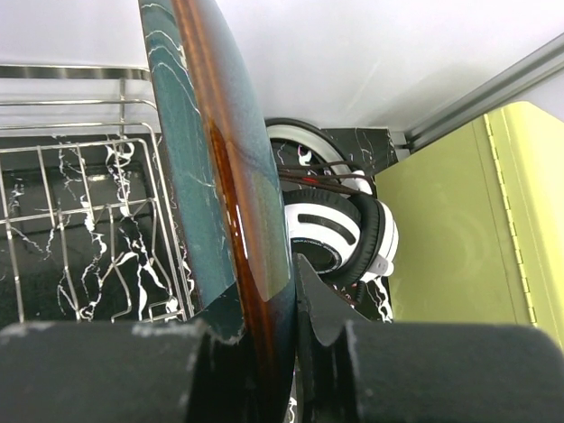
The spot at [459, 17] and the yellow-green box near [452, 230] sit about 20.5 cm from each other.
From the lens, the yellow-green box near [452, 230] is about 37.6 cm away.
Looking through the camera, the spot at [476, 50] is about 37.5 cm away.
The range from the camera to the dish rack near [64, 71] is 25.7 cm.
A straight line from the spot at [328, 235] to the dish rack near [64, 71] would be 25.0 cm long.
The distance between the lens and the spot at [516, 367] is 3.1 cm.
